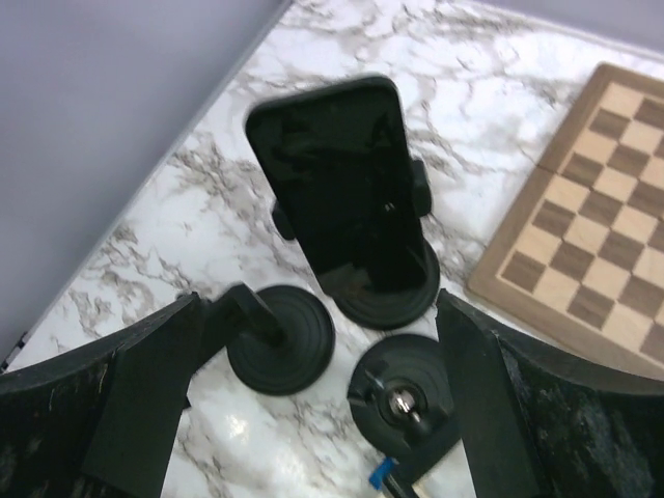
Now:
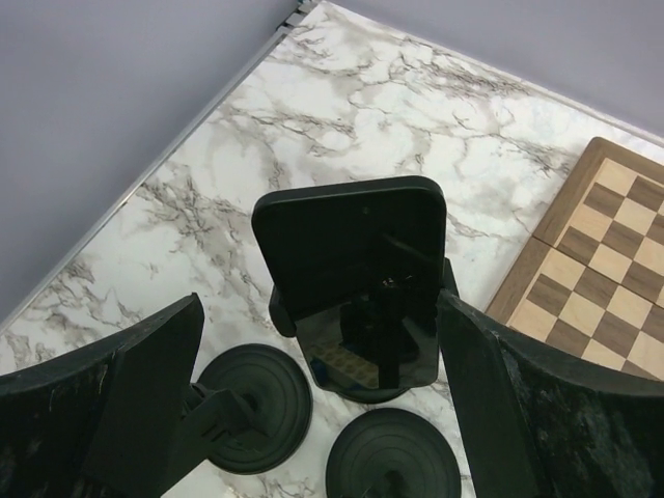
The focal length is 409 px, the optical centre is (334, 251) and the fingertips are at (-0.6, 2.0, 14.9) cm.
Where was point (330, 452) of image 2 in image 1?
[352, 374]
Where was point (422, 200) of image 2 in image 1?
[383, 97]
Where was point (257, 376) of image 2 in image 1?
[284, 312]
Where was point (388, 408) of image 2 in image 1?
[404, 334]
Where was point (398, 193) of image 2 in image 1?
[363, 89]
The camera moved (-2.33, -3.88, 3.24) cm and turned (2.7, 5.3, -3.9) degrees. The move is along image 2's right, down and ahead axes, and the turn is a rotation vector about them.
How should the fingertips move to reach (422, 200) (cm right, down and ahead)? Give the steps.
Match in image 1: (383, 97)
Lens distortion: small
Without the rotation = (383, 97) rotated by (-2.7, -5.3, 3.9) degrees = (354, 122)
Parallax in y = 122 - 200 = -78 px
Pixels from centre = 122 - 251 = -129 px
Depth = (focal length · move down - pixels from centre · move ahead) / parallax = (409 · (-3.88) - (-129) · 3.24) / (-78) = (-1586.92 - (-417.96)) / (-78) = -1168.96 / (-78) = 15.0 cm
Right of the camera = (x - centre x) · depth / focal length = (422 - 334) · 15.0 / 409 = 3.2 cm
Down from the camera = (y - centre y) · depth / focal length = (200 - 251) · 15.0 / 409 = -1.9 cm
Offset = (right, down, depth) - fingertips = (3.2, -1.9, 15.0) - (-0.6, 2.0, 14.9) = (3.8, -3.9, 0.1) cm
If I closed now, would that point be between the fingertips? no
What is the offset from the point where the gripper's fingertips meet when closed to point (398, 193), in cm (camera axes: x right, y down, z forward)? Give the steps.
Match in image 1: (363, 89)
Lens distortion: small
Without the rotation = (363, 89) rotated by (-2.7, -5.3, 3.9) degrees = (335, 112)
Parallax in y = 112 - 193 = -81 px
Pixels from centre = 112 - 251 = -139 px
Depth = (focal length · move down - pixels from centre · move ahead) / parallax = (409 · (-3.88) - (-139) · 3.24) / (-81) = (-1586.92 - (-450.36)) / (-81) = -1136.56 / (-81) = 14.0 cm
Right of the camera = (x - centre x) · depth / focal length = (398 - 334) · 14.0 / 409 = 2.2 cm
Down from the camera = (y - centre y) · depth / focal length = (193 - 251) · 14.0 / 409 = -2.0 cm
Offset = (right, down, depth) - fingertips = (2.2, -2.0, 14.0) - (-0.6, 2.0, 14.9) = (2.8, -4.0, -0.9) cm
If I closed now, would that point be between the fingertips? no
